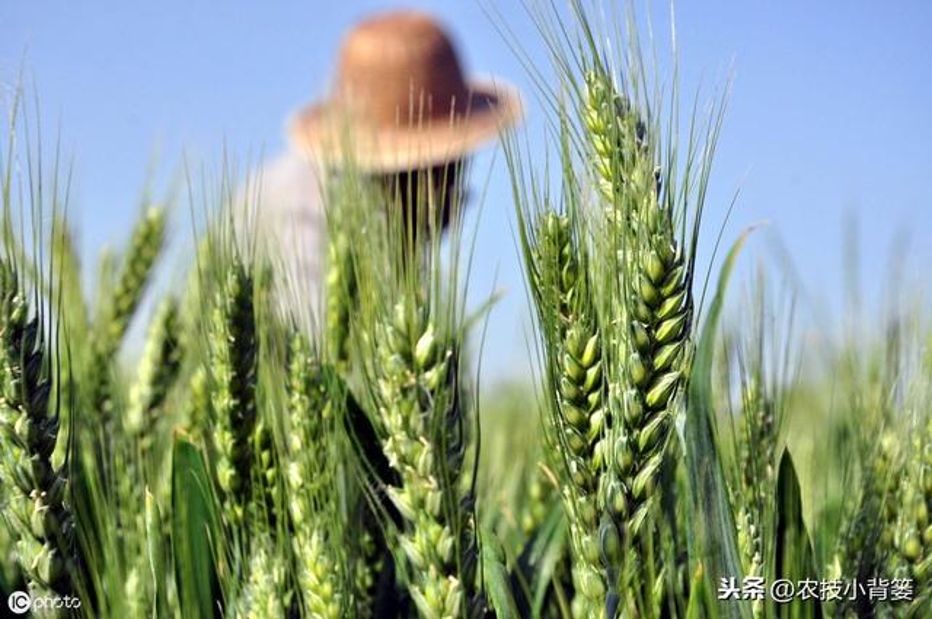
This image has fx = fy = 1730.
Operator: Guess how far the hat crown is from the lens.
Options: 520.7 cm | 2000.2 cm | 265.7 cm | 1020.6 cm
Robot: 265.7 cm
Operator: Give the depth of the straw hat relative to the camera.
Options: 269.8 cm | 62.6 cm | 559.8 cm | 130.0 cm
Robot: 269.8 cm
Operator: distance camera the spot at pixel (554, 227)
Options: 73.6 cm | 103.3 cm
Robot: 103.3 cm
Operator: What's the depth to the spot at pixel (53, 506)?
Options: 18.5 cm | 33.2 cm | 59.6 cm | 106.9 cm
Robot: 106.9 cm
